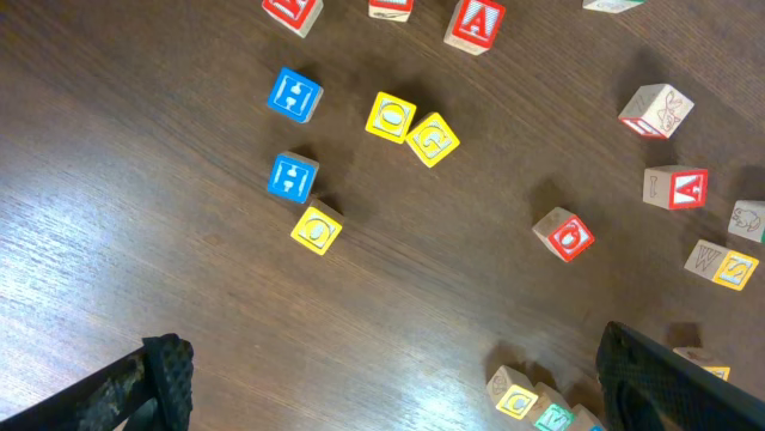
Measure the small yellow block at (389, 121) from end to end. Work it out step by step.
True size ≈ 2.9 cm
Edge pixels: (383, 137), (398, 99)
Size in pixels = √((398 − 383)² + (137 − 99)²) = 41 px
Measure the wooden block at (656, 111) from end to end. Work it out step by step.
True size ≈ 4.0 cm
Edge pixels: (635, 95), (677, 127)
Size in pixels = √((677 − 635)² + (127 − 95)²) = 53 px
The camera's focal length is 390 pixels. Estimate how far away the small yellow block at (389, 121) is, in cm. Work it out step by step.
Distance from the camera = focal length × true size ÷ size in pixels = 390 × 2.9 ÷ 41 = 27.6 cm
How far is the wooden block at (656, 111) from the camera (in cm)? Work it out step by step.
Distance from the camera = focal length × true size ÷ size in pixels = 390 × 4.0 ÷ 53 = 29.4 cm
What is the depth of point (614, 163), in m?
0.334
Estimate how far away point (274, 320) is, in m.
0.357
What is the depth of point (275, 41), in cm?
30.0
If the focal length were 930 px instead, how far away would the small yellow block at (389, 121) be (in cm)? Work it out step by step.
Distance from the camera = focal length × true size ÷ size in pixels = 930 × 2.9 ÷ 41 = 65.8 cm
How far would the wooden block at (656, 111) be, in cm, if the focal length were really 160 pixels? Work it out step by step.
Distance from the camera = focal length × true size ÷ size in pixels = 160 × 4.0 ÷ 53 = 12.1 cm
